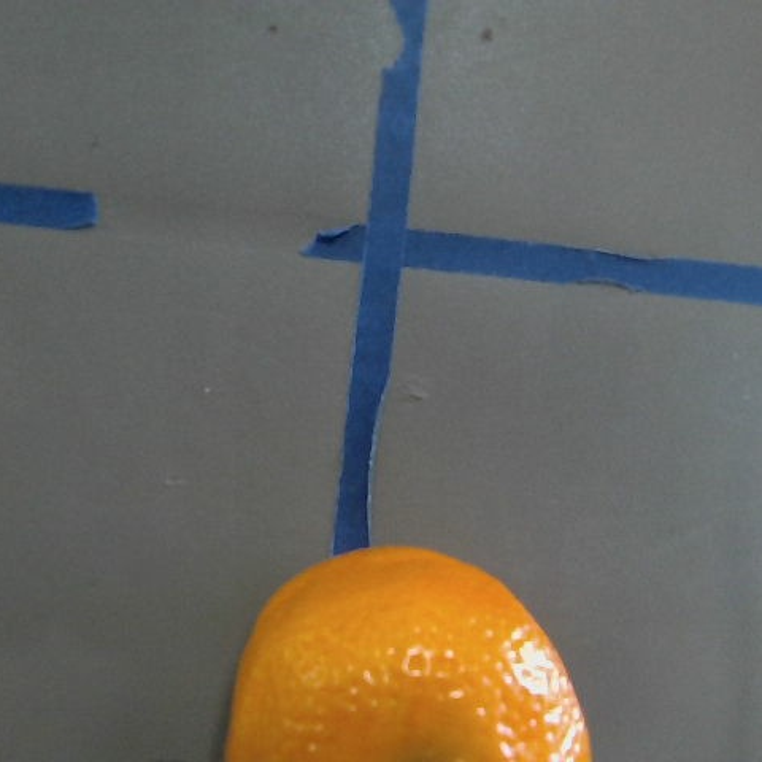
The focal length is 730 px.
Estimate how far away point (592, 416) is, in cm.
18.8
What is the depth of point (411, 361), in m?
0.185
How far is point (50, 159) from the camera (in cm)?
18.2
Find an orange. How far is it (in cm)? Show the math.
Location: (389, 654)
Endpoints: (243, 654), (558, 654)
Apparent size = 558 − 243 = 315 px
Real size ≈ 6.3 cm
Distance = focal length × real size / apparent size = 730 × 6.3 / 315 = 14.6 cm
